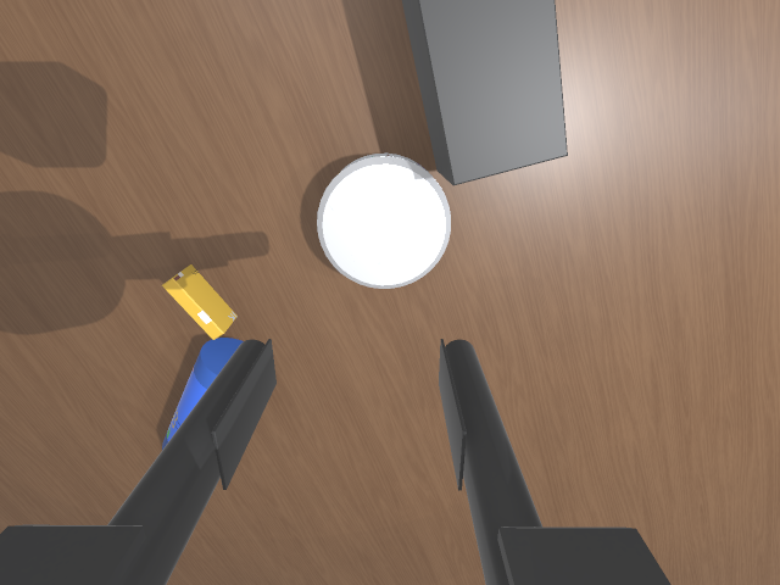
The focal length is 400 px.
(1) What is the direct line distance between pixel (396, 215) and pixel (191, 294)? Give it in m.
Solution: 0.152
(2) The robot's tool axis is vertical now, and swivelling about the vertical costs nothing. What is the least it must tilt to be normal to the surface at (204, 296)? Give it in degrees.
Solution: 90
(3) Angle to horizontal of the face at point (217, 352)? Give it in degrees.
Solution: 90
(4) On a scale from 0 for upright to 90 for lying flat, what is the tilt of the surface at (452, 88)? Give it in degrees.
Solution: 90
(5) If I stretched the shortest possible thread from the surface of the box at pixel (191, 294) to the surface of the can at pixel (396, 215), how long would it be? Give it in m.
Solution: 0.095
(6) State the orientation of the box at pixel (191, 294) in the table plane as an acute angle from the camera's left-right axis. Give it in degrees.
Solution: 57
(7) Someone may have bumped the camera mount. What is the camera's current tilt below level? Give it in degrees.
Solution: 67
